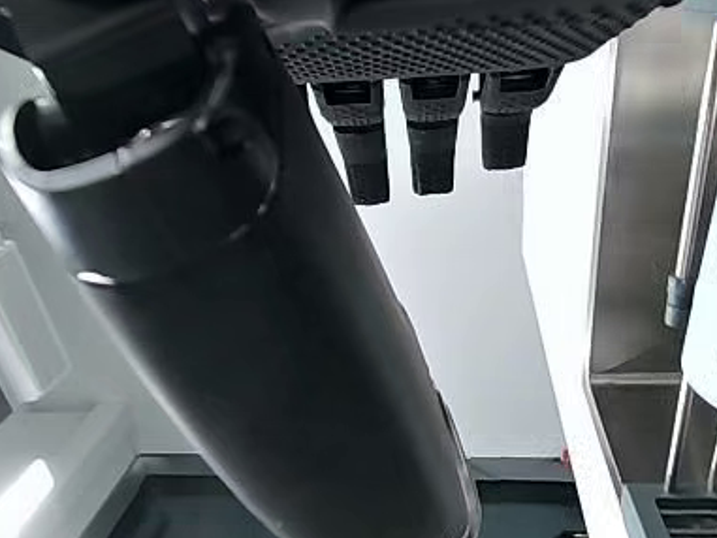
Find the depth of pixel x=571, y=0. A rough figure will do.
6 centimeters
Tell me how far it is between pixel x=554, y=324 and pixel x=612, y=63. A rough figure will do.
38 centimeters
How far is it from pixel x=262, y=354 over to pixel x=571, y=0? A rough figure will do.
5 centimeters
Estimate the depth separation of pixel x=554, y=324 relative to pixel x=179, y=397. A rough figure will do.
63 centimeters
Could you check if pixel x=612, y=63 is closer to the camera than 20 centimeters?
no
Give me the direct distance from pixel x=381, y=394 to pixel x=640, y=160. A rough figure will do.
42 centimeters
Pick the farther one: pixel x=262, y=354 or pixel x=640, y=160.
pixel x=640, y=160
